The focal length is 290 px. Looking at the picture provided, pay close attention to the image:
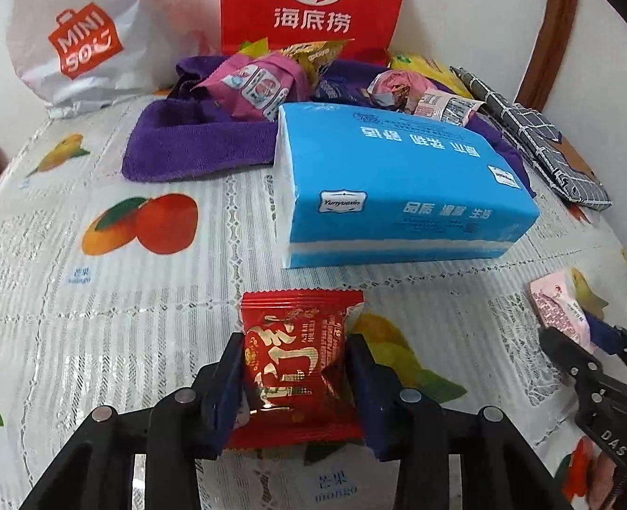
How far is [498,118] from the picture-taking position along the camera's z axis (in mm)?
353

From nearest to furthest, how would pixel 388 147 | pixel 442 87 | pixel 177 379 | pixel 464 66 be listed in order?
pixel 177 379
pixel 388 147
pixel 442 87
pixel 464 66

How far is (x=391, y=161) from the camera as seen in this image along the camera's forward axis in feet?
0.41

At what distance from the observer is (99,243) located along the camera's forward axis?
0.468 ft

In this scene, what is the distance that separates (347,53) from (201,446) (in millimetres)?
413

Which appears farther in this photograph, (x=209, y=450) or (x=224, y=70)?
(x=224, y=70)

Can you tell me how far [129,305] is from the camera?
0.404ft

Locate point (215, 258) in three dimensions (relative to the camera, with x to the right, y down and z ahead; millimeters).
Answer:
(-53, 1, 149)

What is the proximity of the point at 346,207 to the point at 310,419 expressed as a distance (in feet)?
0.27

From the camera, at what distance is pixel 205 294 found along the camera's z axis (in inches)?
5.29

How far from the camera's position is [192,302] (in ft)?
0.43

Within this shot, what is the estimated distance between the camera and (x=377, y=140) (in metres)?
0.13

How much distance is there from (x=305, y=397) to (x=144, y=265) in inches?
4.40

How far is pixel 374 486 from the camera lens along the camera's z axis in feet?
0.28

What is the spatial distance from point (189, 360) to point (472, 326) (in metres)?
0.15

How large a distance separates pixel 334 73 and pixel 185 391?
0.37 metres

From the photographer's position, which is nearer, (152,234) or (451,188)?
(451,188)

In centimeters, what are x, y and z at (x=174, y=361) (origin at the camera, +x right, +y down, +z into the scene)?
(-6.2, 4.7, 11.1)

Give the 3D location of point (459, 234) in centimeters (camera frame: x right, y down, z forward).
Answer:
(8.0, -1.2, 14.3)

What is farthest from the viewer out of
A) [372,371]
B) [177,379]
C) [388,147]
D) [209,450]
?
[388,147]

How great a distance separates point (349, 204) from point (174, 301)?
95 millimetres

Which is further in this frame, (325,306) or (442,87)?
(442,87)

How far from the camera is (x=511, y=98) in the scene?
1.686 ft
